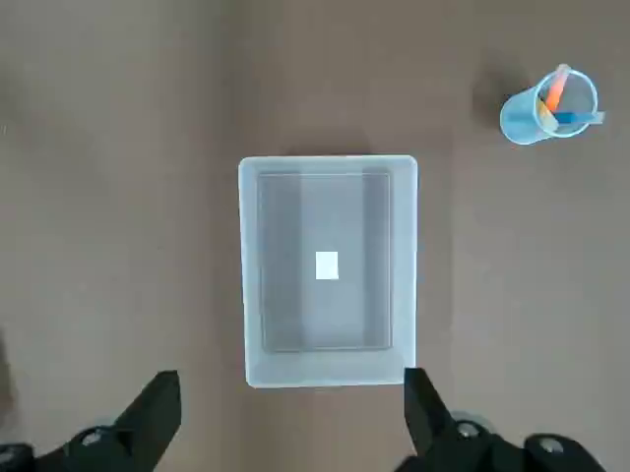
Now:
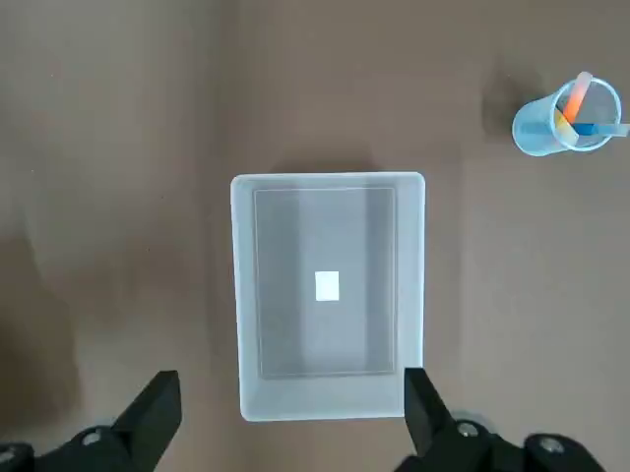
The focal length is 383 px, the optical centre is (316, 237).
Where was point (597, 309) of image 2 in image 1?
[579, 288]
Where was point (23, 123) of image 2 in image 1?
[44, 112]
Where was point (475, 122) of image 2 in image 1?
[465, 112]
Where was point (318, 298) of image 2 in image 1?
[318, 277]
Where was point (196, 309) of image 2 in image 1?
[204, 287]
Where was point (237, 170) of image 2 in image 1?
[244, 154]
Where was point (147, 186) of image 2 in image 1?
[159, 171]
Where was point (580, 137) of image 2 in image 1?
[560, 125]
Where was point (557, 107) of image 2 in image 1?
[539, 97]
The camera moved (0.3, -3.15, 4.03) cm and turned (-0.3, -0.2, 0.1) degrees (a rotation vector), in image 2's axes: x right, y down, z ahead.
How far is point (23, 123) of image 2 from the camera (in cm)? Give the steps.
Match in image 1: (44, 112)
Lens distortion: small
Corrected for the turn = (44, 112) rotated by (0.3, 0.2, -0.1) degrees = (45, 111)
Shift in x = 45 − 23 = 22 px
Pixels from centre = 45 − 316 = -271 px
Depth = (focal length × move right − pixels from centre × move ahead) / shift = (383 × 0.3 − (-271) × 4.03) / 22 = (114.9 − (-1092.13)) / 22 = 1207.03 / 22 = 54.9 cm
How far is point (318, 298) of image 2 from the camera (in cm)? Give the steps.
Match in image 1: (318, 277)
Lens distortion: small
Corrected for the turn = (318, 277) rotated by (0.3, 0.2, -0.1) degrees = (319, 275)
Shift in y = 275 − 298 = -23 px
Pixels from centre = 275 − 237 = 38 px
Depth = (focal length × move down − pixels from centre × move ahead) / shift = (383 × (-3.15) − 38 × 4.03) / (-23) = (-1206.45 − 153.14) / (-23) = -1359.59 / (-23) = 59.1 cm
